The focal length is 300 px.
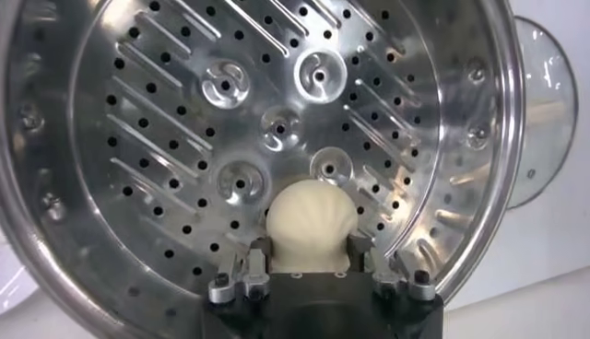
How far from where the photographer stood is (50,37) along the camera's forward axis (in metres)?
0.167

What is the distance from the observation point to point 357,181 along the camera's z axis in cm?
24.8

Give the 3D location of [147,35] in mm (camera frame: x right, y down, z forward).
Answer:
(-102, -96, 206)

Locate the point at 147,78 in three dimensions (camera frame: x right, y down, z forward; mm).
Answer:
(-104, -67, 209)

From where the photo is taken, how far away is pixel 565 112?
0.473 metres

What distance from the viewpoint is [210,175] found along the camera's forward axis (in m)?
0.225

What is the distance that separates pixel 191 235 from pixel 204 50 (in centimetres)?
13.5

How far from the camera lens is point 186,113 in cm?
21.7

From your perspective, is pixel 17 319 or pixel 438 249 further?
pixel 17 319

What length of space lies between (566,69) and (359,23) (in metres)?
0.432

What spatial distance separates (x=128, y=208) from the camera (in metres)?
0.217

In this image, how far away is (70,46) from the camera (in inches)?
7.30

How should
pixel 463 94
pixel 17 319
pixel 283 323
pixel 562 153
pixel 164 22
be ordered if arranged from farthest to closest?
pixel 562 153 → pixel 17 319 → pixel 463 94 → pixel 164 22 → pixel 283 323

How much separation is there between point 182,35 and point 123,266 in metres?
0.165

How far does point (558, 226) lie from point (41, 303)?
29.23 inches

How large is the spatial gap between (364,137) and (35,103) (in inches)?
8.43

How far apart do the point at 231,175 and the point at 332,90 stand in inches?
4.01

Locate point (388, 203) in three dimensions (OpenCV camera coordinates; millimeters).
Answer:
(77, 24, 257)

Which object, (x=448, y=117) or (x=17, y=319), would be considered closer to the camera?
(x=448, y=117)

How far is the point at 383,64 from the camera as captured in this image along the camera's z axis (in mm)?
245

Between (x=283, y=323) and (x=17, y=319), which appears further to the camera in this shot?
(x=17, y=319)

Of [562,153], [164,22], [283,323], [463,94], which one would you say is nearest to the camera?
[283,323]

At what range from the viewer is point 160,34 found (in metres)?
0.208
